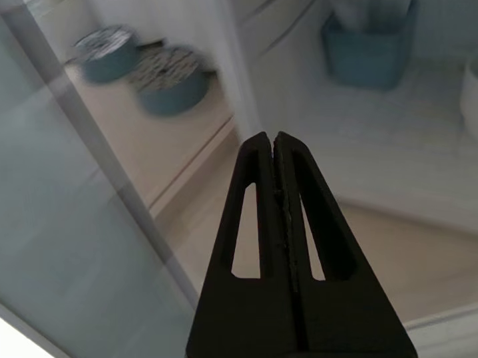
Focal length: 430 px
A grasp on the blue container near column 106, row 48 requires a jaw opening of about 10.9 centimetres.
From the lens, the blue container near column 106, row 48 is about 76.9 centimetres away.
